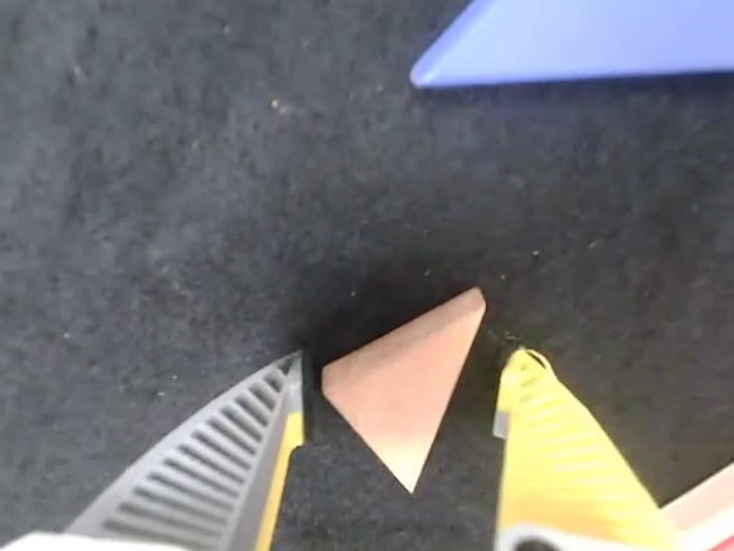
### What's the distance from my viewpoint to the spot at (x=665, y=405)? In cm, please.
Around 12.4 centimetres.

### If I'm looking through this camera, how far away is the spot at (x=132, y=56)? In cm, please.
About 8.9 centimetres.

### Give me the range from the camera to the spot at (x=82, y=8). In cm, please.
About 8.5 centimetres from the camera.

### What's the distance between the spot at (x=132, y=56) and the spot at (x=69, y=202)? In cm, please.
Looks like 2.9 centimetres.

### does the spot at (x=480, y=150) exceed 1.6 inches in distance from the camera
yes

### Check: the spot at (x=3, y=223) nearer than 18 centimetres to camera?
yes

